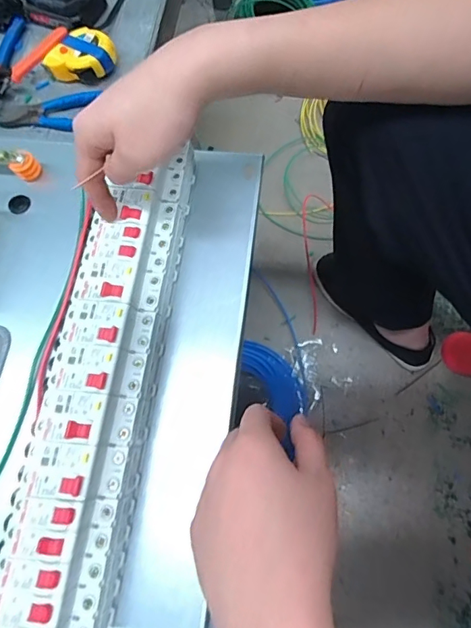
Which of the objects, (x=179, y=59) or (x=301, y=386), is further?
(x=301, y=386)

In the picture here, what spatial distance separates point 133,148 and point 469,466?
2.585 feet

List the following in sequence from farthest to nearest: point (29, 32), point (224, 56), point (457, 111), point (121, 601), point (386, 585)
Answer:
point (386, 585) > point (29, 32) > point (121, 601) > point (457, 111) > point (224, 56)

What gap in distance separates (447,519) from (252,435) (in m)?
0.64

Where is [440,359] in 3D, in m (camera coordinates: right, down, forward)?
(0.395, 0.070, 0.854)

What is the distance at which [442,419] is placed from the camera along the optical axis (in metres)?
0.84

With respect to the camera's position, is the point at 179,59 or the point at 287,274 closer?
the point at 179,59

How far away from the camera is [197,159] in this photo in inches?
19.42

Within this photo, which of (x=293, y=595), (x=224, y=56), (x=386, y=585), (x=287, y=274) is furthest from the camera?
(x=287, y=274)

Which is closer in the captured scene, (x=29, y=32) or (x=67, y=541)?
(x=67, y=541)

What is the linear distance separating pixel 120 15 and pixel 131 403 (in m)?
0.54

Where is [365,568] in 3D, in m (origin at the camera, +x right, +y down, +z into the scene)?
(0.218, 0.386, 0.802)

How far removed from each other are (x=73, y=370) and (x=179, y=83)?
0.773 feet

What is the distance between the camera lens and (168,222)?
436 mm

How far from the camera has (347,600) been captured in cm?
79.6

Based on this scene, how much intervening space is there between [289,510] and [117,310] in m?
0.20

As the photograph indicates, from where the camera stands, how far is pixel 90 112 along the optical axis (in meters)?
0.32

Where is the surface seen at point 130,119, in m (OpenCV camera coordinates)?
(-0.072, -0.141, 0.309)

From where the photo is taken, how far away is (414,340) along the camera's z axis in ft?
2.56

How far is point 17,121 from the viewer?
54.5 cm

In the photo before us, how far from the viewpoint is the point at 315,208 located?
94.6 cm

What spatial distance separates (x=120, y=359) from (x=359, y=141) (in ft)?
0.93

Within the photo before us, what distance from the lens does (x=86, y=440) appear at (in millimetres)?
377
